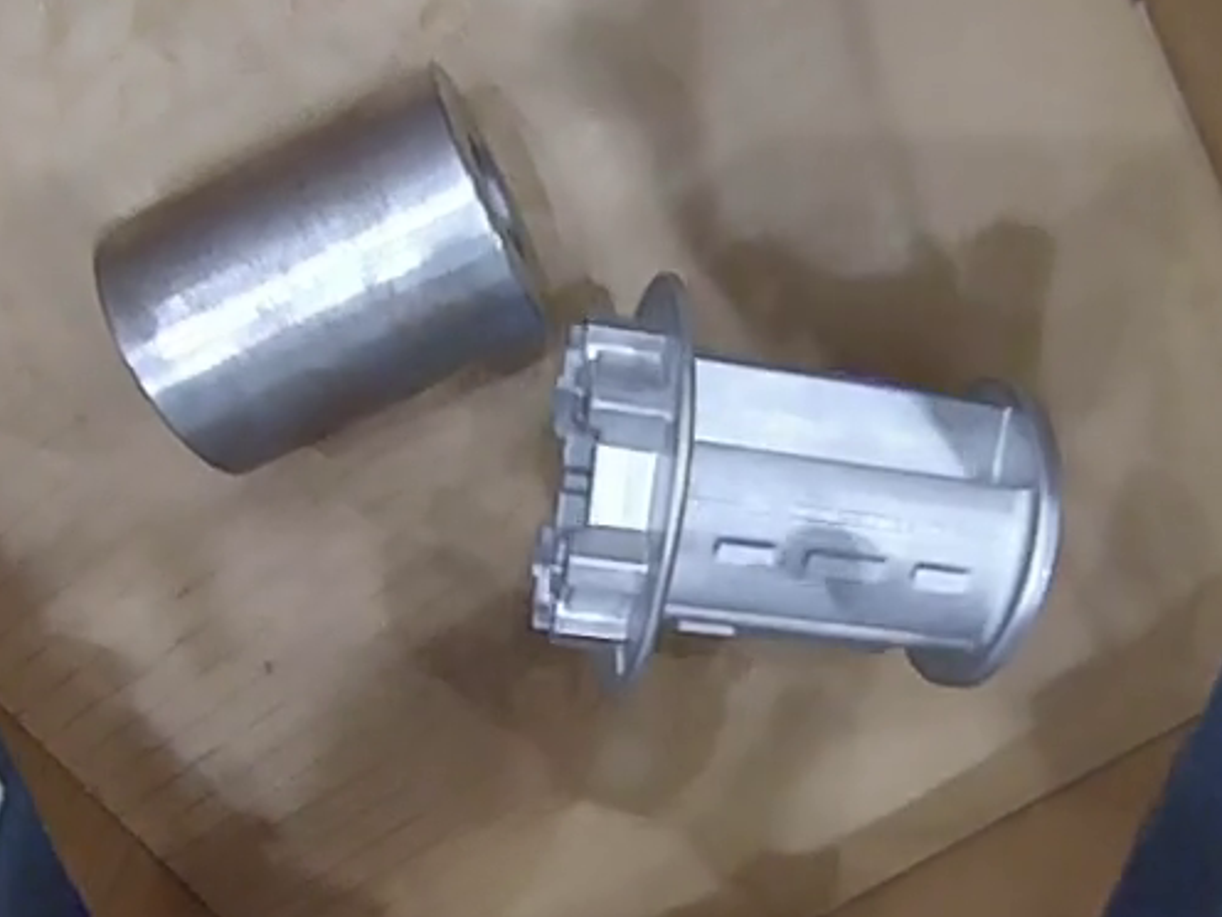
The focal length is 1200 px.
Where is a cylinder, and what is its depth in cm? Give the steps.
Position in the image: (353, 264)
Opposite edges: (264, 151), (372, 413)
Span in the image = √((372 - 264)² + (413 - 151)²) = 283 px
Physical span ≈ 3.7 cm
Distance from the camera = focal length · physical span / span in the image = 1200 · 3.7 / 283 = 15.7 cm
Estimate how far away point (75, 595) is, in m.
0.21
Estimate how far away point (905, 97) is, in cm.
17.7
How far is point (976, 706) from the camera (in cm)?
22.3
